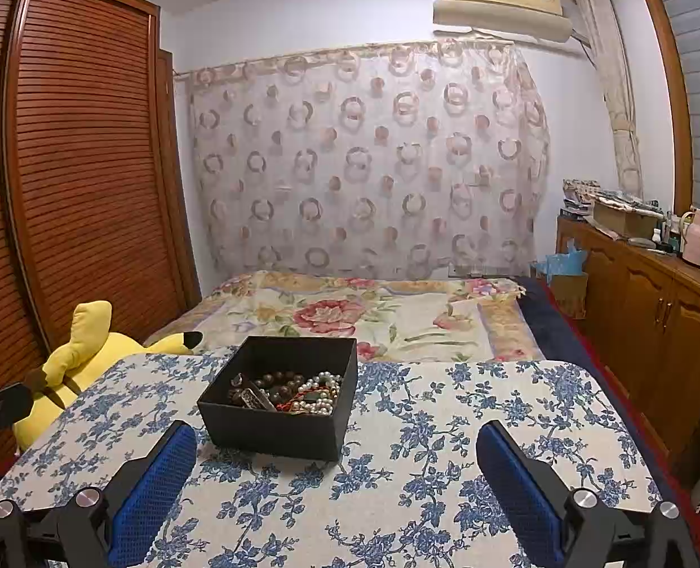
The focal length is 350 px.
Q1. If I'm looking through this camera, how far away is the surface at (255, 492)? No need to be exact.
A1. approximately 0.24 meters

Q2. the surface at (234, 488) or the surface at (318, 56) nearer to camera
A2. the surface at (234, 488)

Q3. Say which is more distant from the camera: the surface at (472, 464) or the surface at (433, 76).
A3. the surface at (433, 76)

Q4. Okay, the surface at (393, 357) versus the surface at (286, 79): which one's closer to the camera?
A4. the surface at (393, 357)

